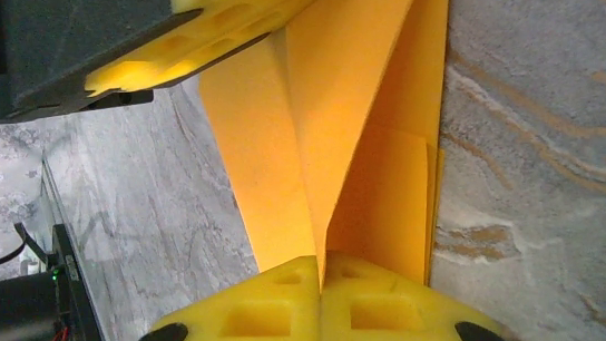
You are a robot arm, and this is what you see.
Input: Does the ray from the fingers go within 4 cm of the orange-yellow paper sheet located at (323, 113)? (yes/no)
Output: yes
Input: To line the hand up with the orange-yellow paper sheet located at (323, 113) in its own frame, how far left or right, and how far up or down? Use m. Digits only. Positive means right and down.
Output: 0.001, -0.029
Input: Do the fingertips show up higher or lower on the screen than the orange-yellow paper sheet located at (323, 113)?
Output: lower
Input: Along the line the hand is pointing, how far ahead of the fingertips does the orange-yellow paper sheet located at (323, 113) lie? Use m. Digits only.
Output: 0.020
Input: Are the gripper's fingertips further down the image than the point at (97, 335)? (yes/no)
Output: no
